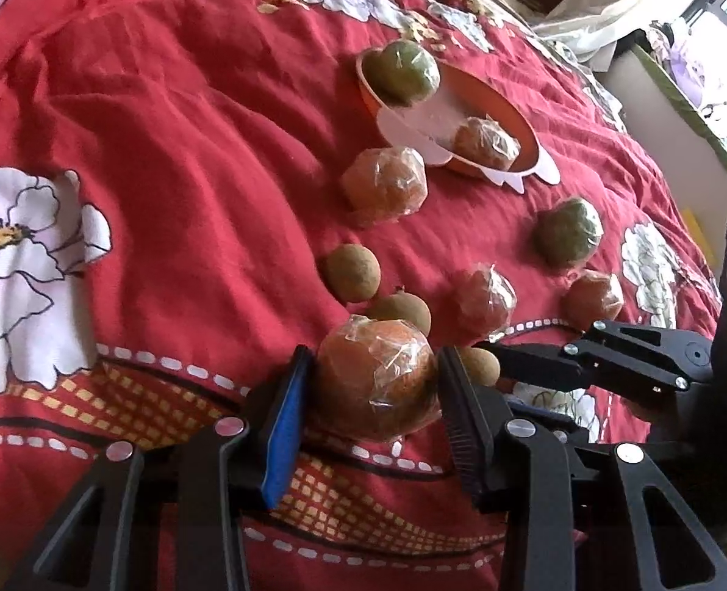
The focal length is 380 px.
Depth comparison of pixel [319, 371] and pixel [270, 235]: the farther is pixel [270, 235].
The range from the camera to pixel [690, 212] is 113 centimetres.
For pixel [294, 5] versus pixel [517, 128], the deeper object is pixel [517, 128].
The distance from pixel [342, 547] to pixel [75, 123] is 21 centimetres.
